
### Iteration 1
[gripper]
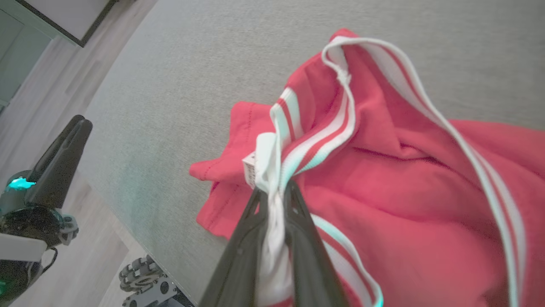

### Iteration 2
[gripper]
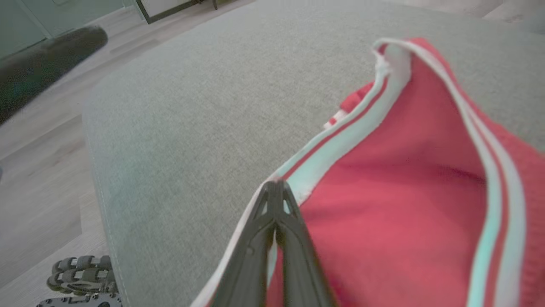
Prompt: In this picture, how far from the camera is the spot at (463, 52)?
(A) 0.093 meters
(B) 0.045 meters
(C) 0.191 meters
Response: (C) 0.191 meters

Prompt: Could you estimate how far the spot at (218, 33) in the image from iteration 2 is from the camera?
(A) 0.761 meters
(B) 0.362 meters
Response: (B) 0.362 meters

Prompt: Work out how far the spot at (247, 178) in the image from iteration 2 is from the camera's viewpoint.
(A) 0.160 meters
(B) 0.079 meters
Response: (A) 0.160 meters

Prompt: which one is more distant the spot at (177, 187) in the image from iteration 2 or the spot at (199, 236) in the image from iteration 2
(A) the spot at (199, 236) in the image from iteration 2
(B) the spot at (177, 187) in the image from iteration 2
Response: (B) the spot at (177, 187) in the image from iteration 2

